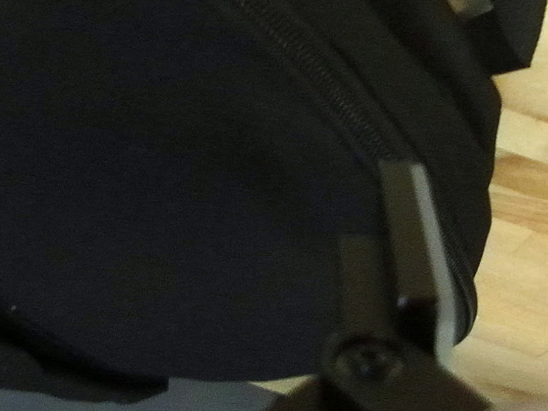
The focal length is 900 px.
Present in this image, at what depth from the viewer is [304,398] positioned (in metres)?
0.110

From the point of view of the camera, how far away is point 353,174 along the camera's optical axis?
28.0cm

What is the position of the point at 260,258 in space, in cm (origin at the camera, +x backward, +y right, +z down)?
(-32.6, -0.5, 1.9)

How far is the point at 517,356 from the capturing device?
59.1 centimetres

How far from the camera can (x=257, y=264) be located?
12.97 inches

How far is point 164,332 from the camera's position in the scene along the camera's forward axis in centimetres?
38.1

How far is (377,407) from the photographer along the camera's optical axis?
0.100 m

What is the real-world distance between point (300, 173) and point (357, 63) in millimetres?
43

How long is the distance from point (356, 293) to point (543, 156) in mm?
301

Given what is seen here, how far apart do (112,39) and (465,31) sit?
128 millimetres

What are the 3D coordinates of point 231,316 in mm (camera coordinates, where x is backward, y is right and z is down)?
(-360, -17, 44)

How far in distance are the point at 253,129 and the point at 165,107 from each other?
2.8 cm

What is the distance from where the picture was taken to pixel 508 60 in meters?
0.320

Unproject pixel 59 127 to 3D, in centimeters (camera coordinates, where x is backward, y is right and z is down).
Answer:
(-29.6, -7.0, -2.6)

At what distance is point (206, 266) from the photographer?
13.32 inches

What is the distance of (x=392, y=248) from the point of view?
0.397 feet

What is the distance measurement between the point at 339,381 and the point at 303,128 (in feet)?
0.564
